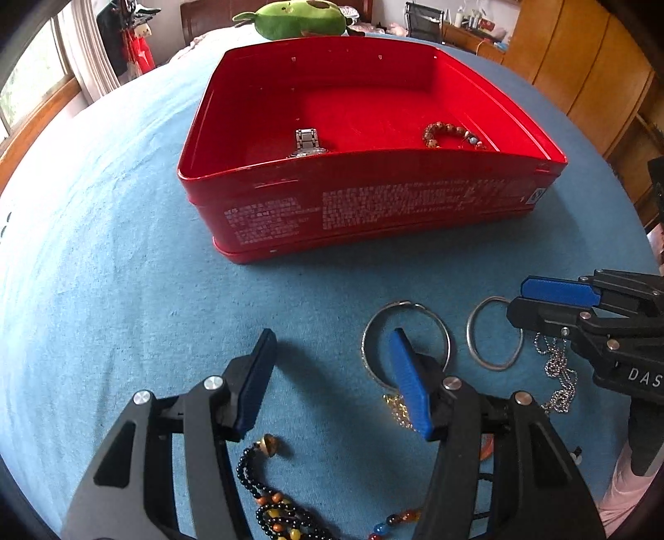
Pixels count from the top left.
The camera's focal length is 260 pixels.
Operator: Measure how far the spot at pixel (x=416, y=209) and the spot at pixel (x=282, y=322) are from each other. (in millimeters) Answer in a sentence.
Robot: The straight-line distance between the spot at pixel (x=416, y=209) and the spot at pixel (x=282, y=322) is 95 millimeters.
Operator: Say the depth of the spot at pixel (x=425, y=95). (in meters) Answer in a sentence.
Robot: The spot at pixel (x=425, y=95) appears at a camera distance of 0.254 meters.
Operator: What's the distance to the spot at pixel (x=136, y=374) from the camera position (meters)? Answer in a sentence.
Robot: From the viewpoint of this photo, the spot at pixel (x=136, y=374) is 0.110 meters away.
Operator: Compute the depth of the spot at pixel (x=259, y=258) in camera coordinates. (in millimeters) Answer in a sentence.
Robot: The camera is separated from the spot at pixel (x=259, y=258) by 141 millimeters.
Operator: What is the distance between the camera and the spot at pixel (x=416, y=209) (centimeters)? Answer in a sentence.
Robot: The spot at pixel (x=416, y=209) is at a depth of 13.3 centimeters.
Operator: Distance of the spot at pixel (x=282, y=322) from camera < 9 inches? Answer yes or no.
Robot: Yes
